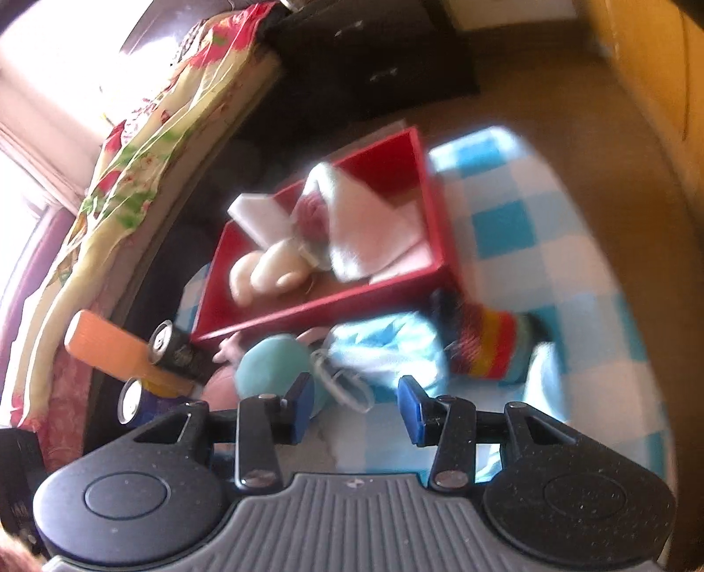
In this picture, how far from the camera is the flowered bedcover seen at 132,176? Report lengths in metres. 0.579 metres.
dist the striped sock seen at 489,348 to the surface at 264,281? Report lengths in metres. 0.240 metres.
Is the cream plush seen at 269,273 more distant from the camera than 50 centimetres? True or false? False.
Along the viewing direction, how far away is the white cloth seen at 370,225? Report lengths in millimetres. 302 millimetres.
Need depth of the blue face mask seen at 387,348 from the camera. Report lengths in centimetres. 23.3 centimetres.
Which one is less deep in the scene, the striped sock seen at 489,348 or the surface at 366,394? The striped sock seen at 489,348.
